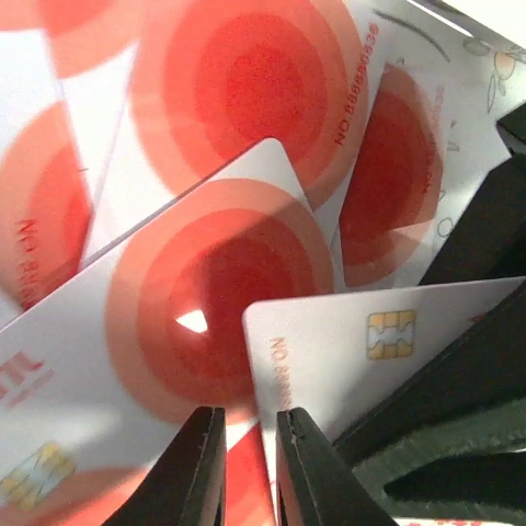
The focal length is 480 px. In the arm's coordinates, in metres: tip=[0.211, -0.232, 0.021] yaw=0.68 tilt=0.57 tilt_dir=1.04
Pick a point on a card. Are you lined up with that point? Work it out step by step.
Card: pixel (233, 84)
Where the gripper would land: (247, 427)
Gap right in the image ≈ 0.004 m
Gap up in the image ≈ 0.067 m
Image right, in the arm's axes = (cos(yaw), sin(yaw)) = (cos(0.68), sin(0.68)) = (0.778, 0.629)
Image up, in the arm's axes = (-sin(yaw), cos(yaw)) = (-0.629, 0.778)
Move = gap right · image right + gap up · image up = 0.004 · (0.778, 0.629) + 0.067 · (-0.629, 0.778) = (-0.039, 0.055) m
Goal = tip + move = (0.211, -0.232) + (-0.039, 0.055) = (0.172, -0.177) m
Length of the move = √((-0.039)² + 0.055²) = 0.067 m
Lined up (within 0.02 m)? 0.067 ≥ 0.02, so no
